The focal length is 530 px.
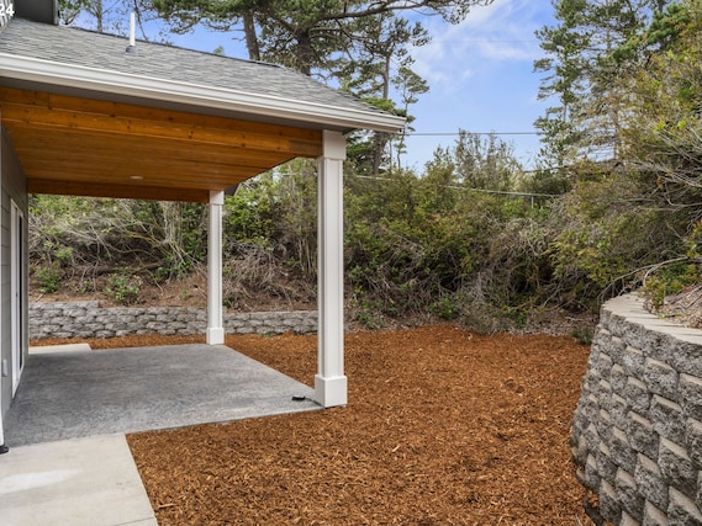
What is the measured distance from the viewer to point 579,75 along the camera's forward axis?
43.5 ft

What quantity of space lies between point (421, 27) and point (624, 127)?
897 centimetres

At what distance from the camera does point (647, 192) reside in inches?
216

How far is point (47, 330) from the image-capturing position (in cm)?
824

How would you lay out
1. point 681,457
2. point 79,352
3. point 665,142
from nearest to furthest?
point 681,457 < point 665,142 < point 79,352

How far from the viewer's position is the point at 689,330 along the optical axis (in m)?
2.35

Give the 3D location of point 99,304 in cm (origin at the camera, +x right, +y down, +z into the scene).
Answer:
(-405, 68, 851)

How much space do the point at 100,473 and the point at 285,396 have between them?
192 cm

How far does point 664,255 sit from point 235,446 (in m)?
4.84

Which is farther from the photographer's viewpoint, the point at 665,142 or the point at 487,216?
the point at 487,216

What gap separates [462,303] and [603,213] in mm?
3325

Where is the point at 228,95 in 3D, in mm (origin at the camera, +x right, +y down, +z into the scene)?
(-901, -1237, 3894)

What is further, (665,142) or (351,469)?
(665,142)

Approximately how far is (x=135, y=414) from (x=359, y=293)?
5.60m

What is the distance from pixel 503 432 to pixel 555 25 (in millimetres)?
13119

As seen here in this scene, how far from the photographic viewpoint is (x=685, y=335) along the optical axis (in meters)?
2.19

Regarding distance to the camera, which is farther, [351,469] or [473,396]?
[473,396]

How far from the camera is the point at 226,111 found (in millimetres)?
4113

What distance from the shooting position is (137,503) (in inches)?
108

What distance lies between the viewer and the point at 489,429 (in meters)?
3.94

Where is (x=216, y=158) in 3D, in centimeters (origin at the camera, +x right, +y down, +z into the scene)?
(-132, -103, 519)

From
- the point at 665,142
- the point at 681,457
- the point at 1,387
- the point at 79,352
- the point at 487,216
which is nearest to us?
the point at 681,457

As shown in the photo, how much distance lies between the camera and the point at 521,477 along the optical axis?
3.11m
